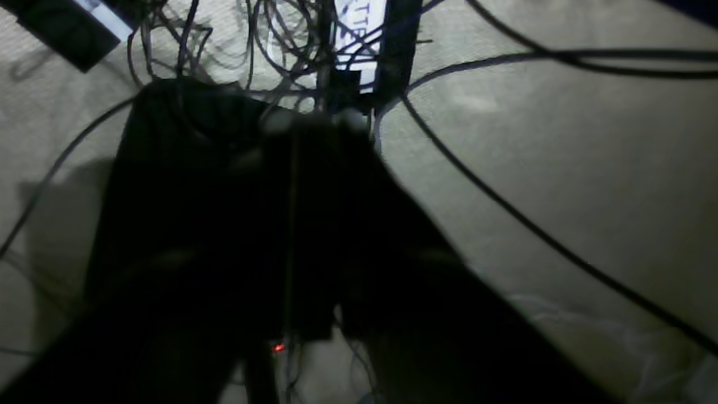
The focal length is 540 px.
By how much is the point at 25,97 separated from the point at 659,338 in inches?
52.97

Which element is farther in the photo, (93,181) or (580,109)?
(580,109)

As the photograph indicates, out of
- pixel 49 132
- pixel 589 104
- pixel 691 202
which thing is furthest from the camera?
pixel 691 202

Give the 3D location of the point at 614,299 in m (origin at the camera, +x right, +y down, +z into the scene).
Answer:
(0.524, 0.199, 1.159)

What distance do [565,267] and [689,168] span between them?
0.900ft

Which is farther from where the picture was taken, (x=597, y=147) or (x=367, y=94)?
(x=597, y=147)

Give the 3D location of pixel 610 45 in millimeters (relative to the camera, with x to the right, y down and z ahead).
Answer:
(353, -222, 779)

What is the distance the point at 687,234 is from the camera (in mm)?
1073

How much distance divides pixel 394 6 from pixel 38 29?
394mm

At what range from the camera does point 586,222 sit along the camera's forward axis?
1004 mm

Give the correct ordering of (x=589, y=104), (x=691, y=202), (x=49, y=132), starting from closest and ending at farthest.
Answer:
(x=49, y=132) → (x=589, y=104) → (x=691, y=202)

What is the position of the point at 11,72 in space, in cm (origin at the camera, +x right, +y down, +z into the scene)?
(-40.1, -14.9, 58.0)

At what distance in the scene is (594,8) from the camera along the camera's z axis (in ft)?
2.420

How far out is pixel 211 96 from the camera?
652 millimetres

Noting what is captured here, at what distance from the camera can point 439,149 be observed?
840mm

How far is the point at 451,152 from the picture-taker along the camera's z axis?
0.855 metres

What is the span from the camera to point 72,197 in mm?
689

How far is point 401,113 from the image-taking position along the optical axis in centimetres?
79.3

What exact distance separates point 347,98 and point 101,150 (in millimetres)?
321

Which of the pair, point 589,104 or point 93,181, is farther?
point 589,104

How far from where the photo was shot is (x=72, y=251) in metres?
0.734

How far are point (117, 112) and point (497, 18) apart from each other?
50.7 centimetres

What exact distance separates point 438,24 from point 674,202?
600mm
